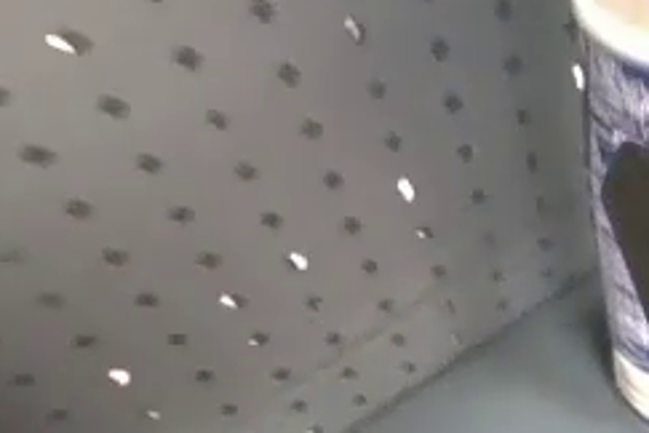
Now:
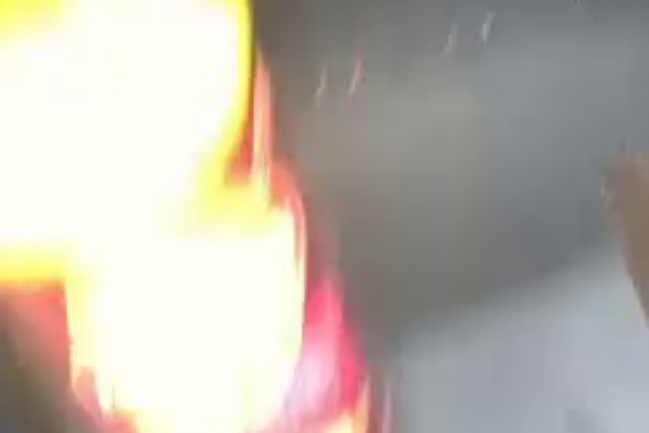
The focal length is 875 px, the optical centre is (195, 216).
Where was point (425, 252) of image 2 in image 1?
out of view
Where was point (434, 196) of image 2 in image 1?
out of view
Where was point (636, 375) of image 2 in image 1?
out of view
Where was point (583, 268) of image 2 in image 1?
out of view
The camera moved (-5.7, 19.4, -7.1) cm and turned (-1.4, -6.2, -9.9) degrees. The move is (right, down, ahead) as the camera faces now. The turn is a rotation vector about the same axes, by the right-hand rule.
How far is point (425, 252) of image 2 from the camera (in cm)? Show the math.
In image 1: out of view, so can't triangulate
Depth by eye ≈ 36.2 cm
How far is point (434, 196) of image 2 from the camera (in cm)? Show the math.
In image 1: out of view, so can't triangulate
Depth by eye ≈ 38.2 cm
